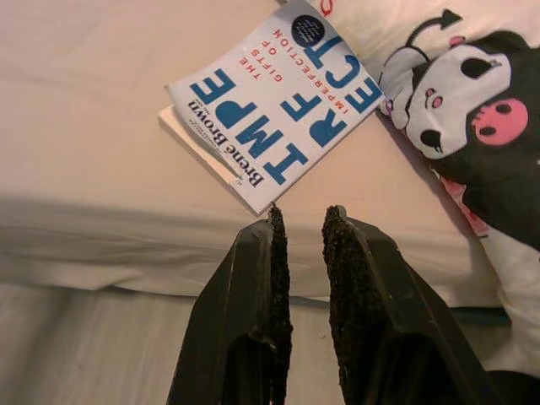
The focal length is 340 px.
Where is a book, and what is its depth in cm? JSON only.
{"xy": [259, 114], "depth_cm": 32.3}
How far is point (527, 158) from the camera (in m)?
0.259
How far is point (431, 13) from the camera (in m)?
0.303
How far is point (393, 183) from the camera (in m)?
0.324
